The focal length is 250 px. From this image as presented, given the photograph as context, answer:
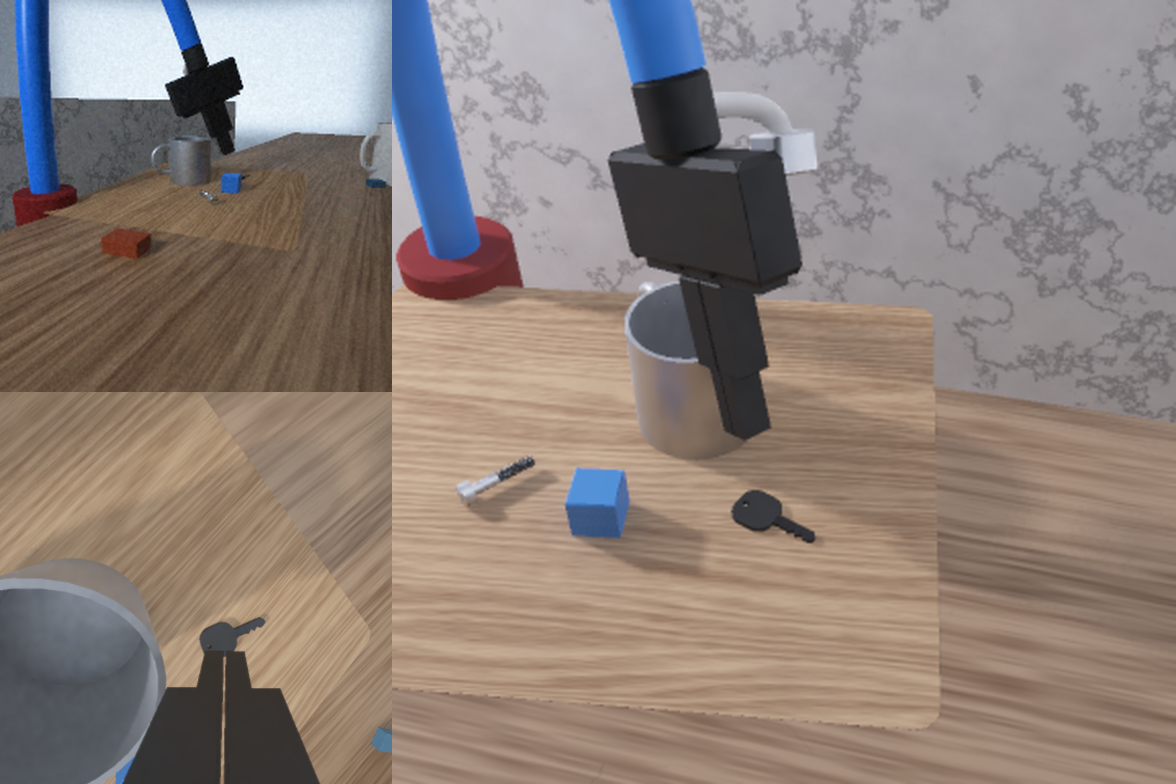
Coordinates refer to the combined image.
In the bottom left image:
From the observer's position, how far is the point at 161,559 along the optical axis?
0.175 m

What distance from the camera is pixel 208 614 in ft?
0.625

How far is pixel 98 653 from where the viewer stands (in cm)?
17.2

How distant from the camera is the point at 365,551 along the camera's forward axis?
0.220 m

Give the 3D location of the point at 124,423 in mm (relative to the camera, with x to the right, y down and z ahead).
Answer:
(-39, -94, 157)

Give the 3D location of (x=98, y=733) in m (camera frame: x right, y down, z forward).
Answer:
(-0.044, 0.068, 0.125)

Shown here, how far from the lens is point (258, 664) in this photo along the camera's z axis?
0.689ft

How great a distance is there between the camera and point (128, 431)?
15.8 cm

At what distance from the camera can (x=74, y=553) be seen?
0.162 m

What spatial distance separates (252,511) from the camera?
7.27 inches

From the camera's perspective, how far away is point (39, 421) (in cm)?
14.8
